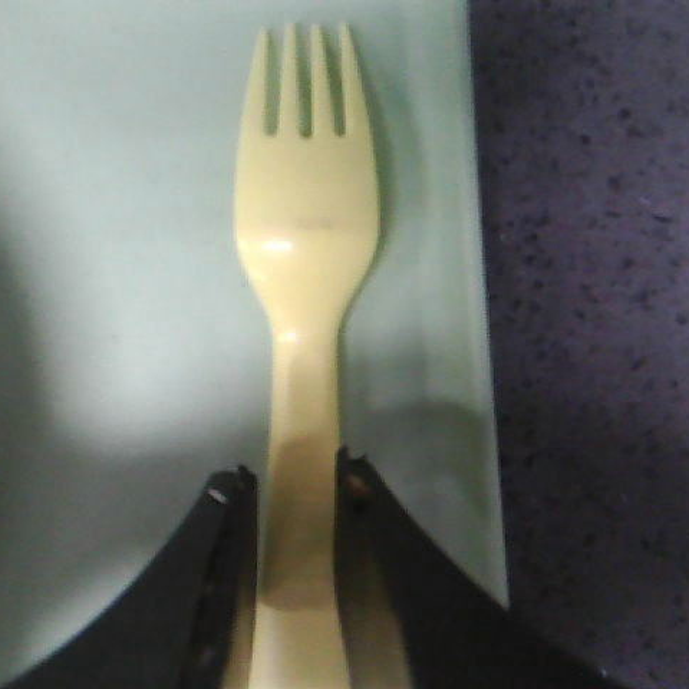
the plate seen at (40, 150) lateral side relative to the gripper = left
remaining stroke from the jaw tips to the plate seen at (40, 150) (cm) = 4.2
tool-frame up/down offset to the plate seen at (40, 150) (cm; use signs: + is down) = -5.5
